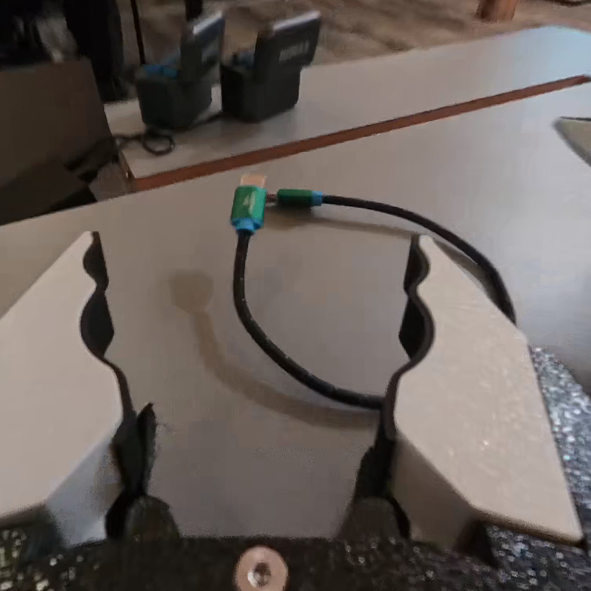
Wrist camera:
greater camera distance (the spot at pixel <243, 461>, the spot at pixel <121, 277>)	spot at pixel <121, 277>
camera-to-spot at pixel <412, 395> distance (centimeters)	8.0
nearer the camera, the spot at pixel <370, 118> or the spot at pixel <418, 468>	spot at pixel <418, 468>
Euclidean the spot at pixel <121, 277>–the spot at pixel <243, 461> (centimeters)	13.9
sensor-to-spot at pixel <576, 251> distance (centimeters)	30.7
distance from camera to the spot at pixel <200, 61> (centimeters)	35.7
